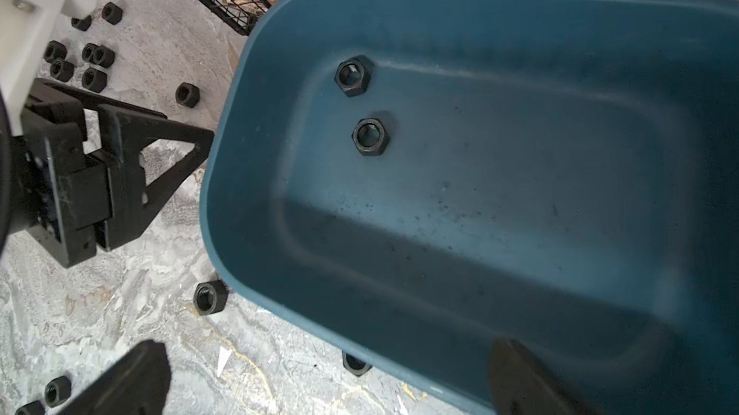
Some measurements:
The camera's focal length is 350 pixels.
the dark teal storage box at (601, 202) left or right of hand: Right
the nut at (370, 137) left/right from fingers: Right 23 millimeters
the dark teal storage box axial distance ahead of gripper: 94 millimeters
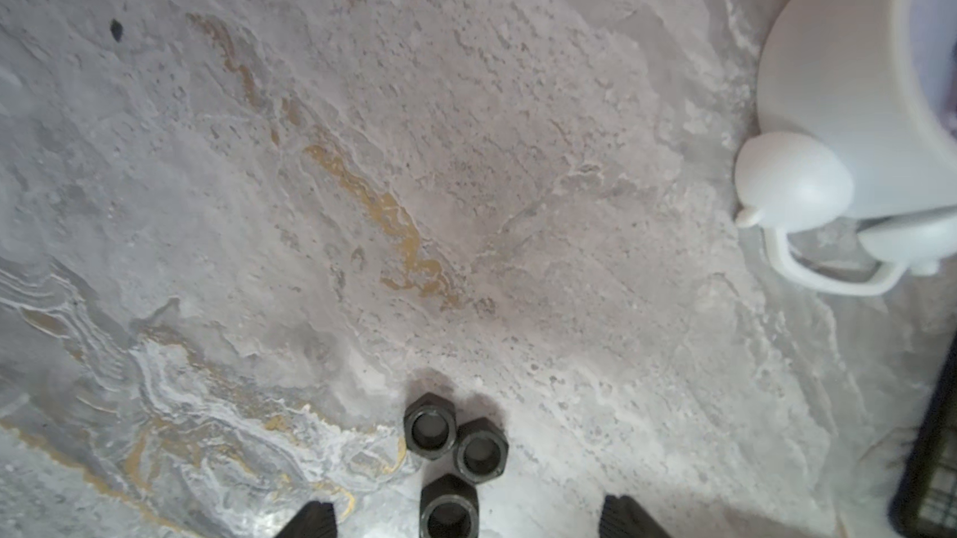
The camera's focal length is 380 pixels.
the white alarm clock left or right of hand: Right
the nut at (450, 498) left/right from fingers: Left 6 millimeters
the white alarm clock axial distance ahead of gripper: 52 millimeters
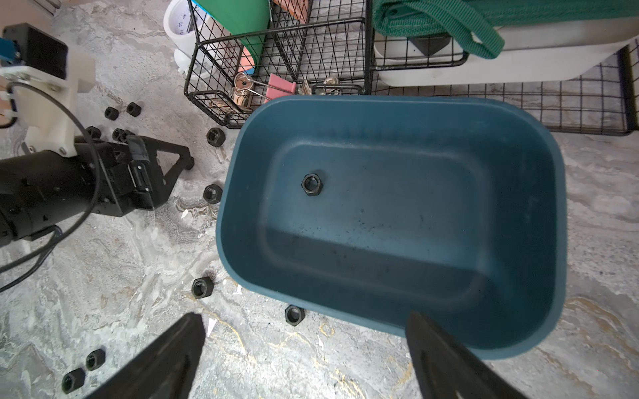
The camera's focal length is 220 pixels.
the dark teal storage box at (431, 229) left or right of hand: Right
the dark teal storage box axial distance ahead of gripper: 118 millimeters
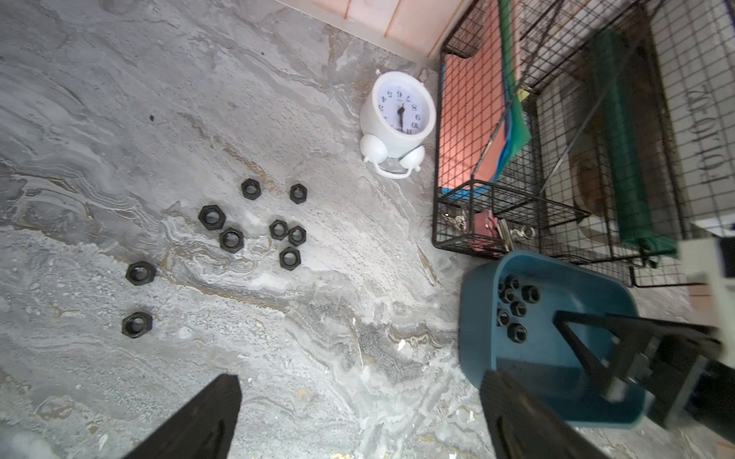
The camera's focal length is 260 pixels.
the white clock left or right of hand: Right
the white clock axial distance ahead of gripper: 281 millimeters
